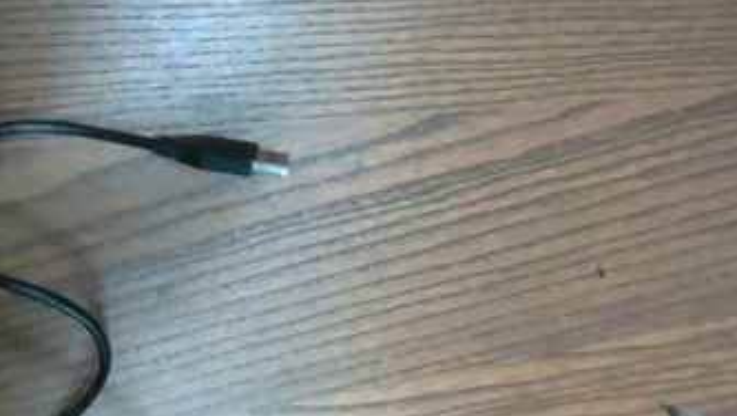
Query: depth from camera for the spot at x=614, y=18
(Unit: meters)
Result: About 0.335 meters.
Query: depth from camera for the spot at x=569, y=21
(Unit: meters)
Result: About 0.327 meters.
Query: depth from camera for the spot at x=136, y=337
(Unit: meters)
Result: About 0.280 meters.
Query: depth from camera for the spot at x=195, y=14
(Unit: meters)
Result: About 0.268 meters.
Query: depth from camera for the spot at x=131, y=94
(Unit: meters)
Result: About 0.264 meters.
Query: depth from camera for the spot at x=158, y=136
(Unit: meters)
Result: About 0.270 meters.
